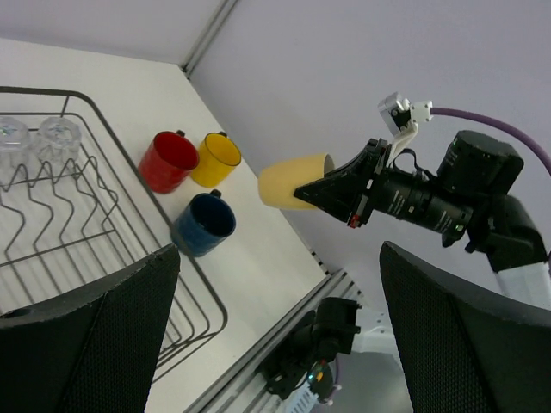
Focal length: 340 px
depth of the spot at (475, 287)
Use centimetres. It's about 9.4 centimetres away.
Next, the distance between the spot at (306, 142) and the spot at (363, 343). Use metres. About 0.507 metres, straight-line.
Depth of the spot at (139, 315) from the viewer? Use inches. That's 4.3 inches.
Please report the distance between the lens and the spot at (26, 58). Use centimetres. 60.4 centimetres.
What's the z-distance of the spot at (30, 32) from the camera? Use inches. It's roughly 24.9 inches from the lens.
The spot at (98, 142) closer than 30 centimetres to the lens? No
